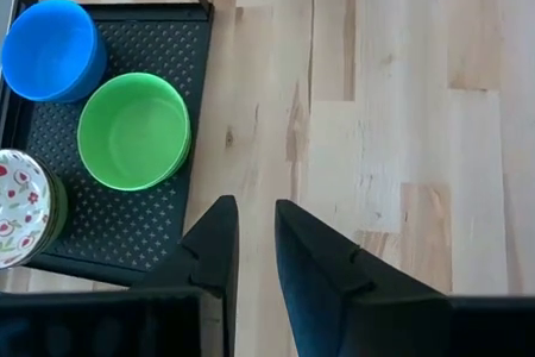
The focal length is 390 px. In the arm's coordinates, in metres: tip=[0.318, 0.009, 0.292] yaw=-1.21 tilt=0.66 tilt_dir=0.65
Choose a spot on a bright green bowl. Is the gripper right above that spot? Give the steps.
Bright green bowl: pixel (134, 132)
Going straight down, the gripper lands at: (300, 245)
Gap right in the image ~ -0.173 m
Gap up in the image ~ 0.123 m
Image right, in the arm's axes = (cos(yaw), sin(yaw)) = (cos(-1.21), sin(-1.21)) = (0.353, -0.936)
Image up, in the arm's axes = (-sin(yaw), cos(yaw)) = (0.936, 0.353)
Move = gap right * image right + gap up * image up = -0.173 * (0.353, -0.936) + 0.123 * (0.936, 0.353) = (0.054, 0.205) m
New position = tip + move = (0.318, 0.009) + (0.054, 0.205) = (0.372, 0.214) m
Distance to move = sqrt(0.054**2 + 0.205**2) = 0.212 m
Lined up (within 0.02 m)? 0.212 >= 0.02, so no
